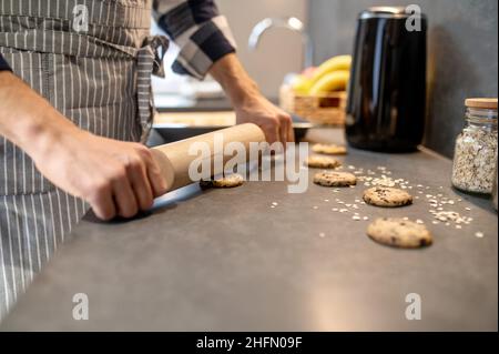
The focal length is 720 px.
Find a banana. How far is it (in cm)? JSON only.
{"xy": [331, 82], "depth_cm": 187.4}
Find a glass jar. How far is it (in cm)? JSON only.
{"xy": [477, 148], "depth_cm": 109.7}
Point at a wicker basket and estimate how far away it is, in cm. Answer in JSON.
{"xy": [315, 107], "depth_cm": 187.4}
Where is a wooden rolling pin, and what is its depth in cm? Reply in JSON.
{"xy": [182, 159], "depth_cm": 110.3}
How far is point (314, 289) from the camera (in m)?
0.850
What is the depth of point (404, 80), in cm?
142.6
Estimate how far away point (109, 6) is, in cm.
123.3
